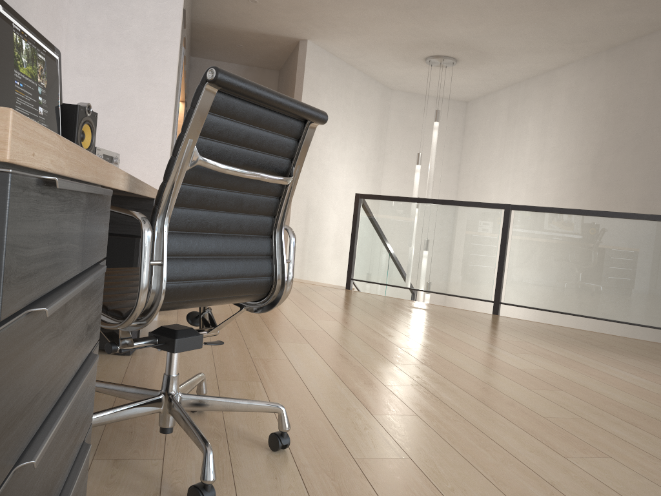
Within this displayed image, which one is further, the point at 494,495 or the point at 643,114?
the point at 643,114

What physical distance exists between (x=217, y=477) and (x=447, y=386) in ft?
4.51

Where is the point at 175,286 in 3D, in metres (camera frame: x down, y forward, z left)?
(0.09, 1.35, 0.37)

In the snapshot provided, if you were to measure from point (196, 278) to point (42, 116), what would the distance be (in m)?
1.24

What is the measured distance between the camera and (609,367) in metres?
3.36

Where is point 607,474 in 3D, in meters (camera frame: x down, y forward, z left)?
(0.70, 1.76, -0.85)

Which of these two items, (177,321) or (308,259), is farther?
(308,259)

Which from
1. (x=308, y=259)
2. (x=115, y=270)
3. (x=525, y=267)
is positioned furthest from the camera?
(x=308, y=259)

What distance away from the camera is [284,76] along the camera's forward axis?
741 cm

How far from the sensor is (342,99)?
7255mm

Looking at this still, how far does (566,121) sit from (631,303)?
2526mm

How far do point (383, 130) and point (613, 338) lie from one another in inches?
187

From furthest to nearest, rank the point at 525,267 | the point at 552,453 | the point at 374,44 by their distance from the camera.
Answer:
the point at 374,44
the point at 525,267
the point at 552,453

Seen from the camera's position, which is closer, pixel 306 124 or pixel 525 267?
pixel 306 124

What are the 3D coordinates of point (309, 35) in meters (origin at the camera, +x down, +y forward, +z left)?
(-2.34, 6.30, 0.23)

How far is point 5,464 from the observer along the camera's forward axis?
51 cm

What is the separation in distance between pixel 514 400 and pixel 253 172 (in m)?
1.67

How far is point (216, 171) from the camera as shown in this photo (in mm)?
1323

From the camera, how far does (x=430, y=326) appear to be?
13.7ft

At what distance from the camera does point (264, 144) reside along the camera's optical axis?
1494 mm

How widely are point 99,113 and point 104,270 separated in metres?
2.61

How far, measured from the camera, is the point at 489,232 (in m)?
5.22

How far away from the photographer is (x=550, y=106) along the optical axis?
21.8 feet
